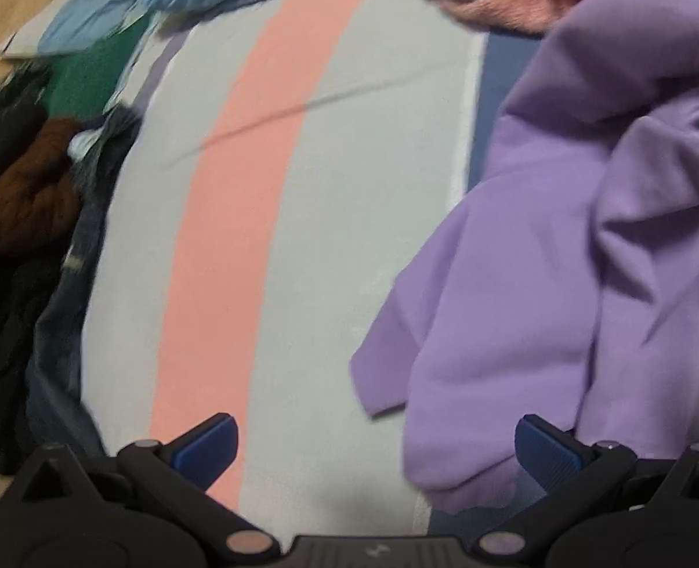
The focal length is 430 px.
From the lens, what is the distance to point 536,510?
0.208 ft

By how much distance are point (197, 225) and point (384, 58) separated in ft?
0.98

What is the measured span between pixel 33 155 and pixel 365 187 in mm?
558

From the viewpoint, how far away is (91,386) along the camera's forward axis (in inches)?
21.68

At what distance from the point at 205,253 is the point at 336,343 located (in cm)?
20.7

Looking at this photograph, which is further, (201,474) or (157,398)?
(157,398)

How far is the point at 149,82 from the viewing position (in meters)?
0.65

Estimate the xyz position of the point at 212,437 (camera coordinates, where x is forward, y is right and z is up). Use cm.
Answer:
(11.3, -4.0, -4.4)

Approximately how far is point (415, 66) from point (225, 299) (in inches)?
13.00

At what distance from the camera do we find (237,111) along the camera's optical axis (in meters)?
0.52

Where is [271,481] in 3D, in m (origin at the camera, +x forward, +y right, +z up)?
(0.383, -0.080, -0.193)

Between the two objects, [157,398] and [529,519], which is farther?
[157,398]

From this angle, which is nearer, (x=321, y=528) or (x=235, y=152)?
(x=321, y=528)

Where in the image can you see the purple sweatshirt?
(596, 257)

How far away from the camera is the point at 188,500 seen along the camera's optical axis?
0.07 metres

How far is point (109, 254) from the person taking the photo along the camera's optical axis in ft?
1.92

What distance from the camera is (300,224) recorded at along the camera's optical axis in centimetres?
43.0

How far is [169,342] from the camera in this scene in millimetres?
482
